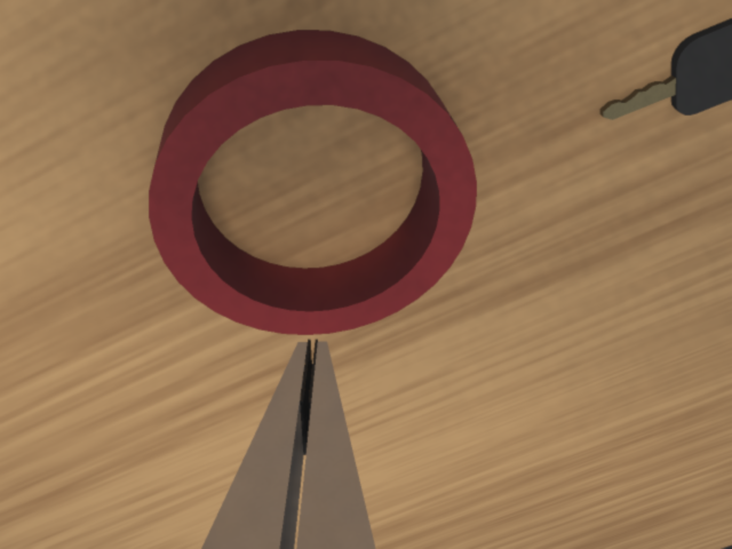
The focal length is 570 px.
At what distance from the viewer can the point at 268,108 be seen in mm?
149

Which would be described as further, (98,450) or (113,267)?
(98,450)

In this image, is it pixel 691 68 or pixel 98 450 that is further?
pixel 98 450

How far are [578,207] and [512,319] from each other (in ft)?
0.200

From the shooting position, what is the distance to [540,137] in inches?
7.70

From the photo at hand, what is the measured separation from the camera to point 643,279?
25.1cm

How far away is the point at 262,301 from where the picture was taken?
0.636 ft

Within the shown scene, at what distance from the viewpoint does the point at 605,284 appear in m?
0.249

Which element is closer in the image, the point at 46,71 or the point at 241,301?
the point at 46,71

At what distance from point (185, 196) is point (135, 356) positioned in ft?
0.330

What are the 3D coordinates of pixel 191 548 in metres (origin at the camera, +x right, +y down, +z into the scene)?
(-0.106, 0.167, 0.346)

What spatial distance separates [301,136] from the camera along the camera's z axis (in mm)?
182

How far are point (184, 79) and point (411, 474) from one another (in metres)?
0.251

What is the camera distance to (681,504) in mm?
418

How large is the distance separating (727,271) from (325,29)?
0.691ft

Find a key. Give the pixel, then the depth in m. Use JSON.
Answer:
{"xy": [689, 77], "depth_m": 0.185}

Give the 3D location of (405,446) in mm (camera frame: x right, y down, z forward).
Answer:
(22, 94, 309)

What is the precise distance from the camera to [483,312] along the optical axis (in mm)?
249
